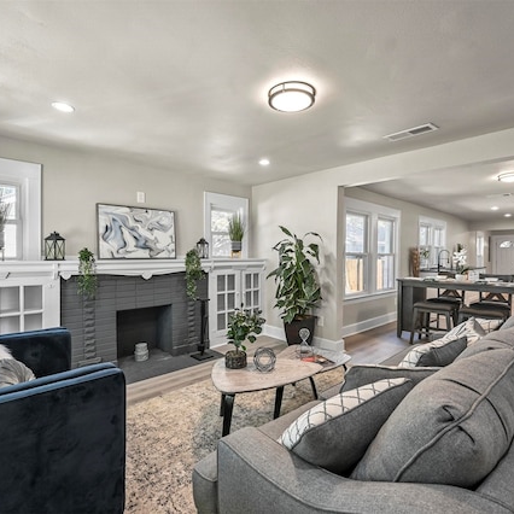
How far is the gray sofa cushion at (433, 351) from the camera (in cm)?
167.0
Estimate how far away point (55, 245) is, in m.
3.469
